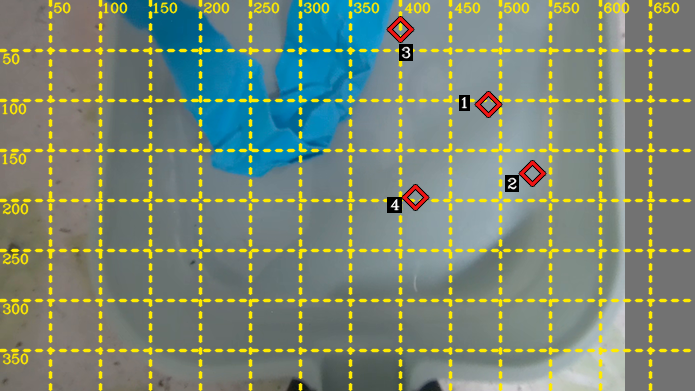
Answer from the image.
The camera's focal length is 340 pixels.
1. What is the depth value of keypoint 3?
0.093 meters
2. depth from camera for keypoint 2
0.093 meters
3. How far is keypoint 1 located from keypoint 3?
0.034 meters
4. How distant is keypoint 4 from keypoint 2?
0.037 meters
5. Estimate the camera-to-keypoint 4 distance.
0.096 meters
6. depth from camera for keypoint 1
0.092 meters
